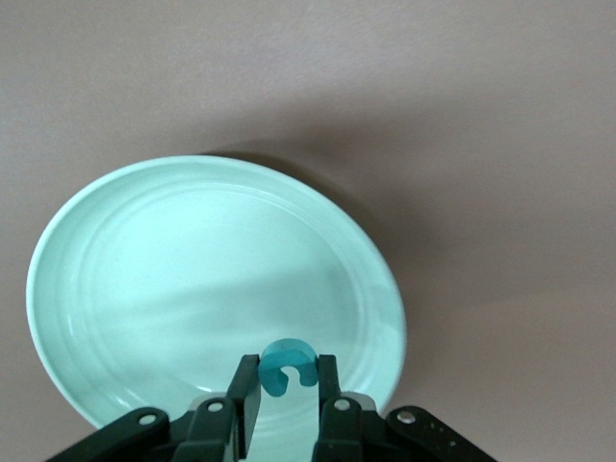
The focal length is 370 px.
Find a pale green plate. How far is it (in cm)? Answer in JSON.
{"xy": [185, 262], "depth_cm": 20.1}
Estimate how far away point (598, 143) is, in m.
0.18
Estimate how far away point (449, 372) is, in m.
0.23
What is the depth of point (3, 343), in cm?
23.2
